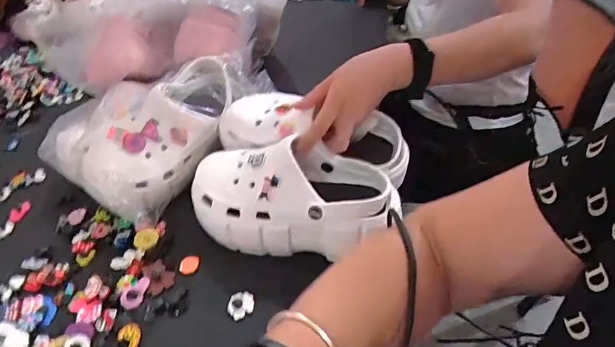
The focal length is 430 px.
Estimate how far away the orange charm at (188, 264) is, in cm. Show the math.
Edges: (178, 265), (199, 265)
True size ~ 2.4 cm
Apparent size = 199 - 178 = 21 px
Depth = focal length * true size / apparent size = 430 * 2.4 / 21 = 49.1 cm
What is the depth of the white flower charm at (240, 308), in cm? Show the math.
Edges: (238, 291), (238, 321)
True size ~ 3.3 cm
Apparent size = 321 - 291 = 30 px
Depth = focal length * true size / apparent size = 430 * 3.3 / 30 = 47.3 cm
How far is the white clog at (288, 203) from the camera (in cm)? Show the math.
Edges: (191, 188), (401, 205)
True size ~ 24.8 cm
Apparent size = sqrt((401 - 191)**2 + (205 - 188)**2) = 211 px
Depth = focal length * true size / apparent size = 430 * 24.8 / 211 = 50.5 cm
